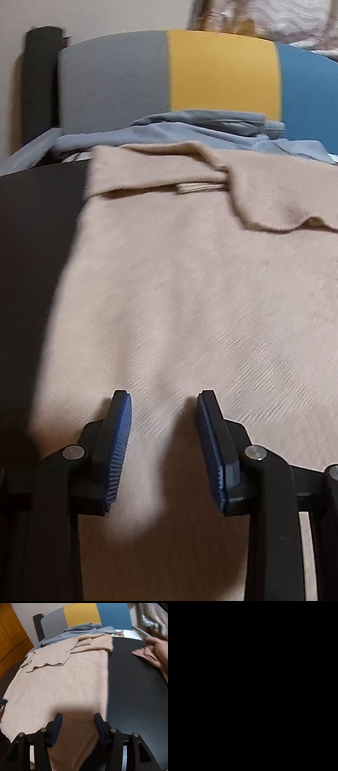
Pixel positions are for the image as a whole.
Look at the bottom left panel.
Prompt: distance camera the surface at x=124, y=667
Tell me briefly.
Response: Estimated at 19.3 cm.

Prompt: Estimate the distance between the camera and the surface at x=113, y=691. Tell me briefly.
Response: Roughly 15.7 cm from the viewpoint.

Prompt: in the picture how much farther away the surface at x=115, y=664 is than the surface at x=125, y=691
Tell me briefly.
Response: 5.8 cm more distance.

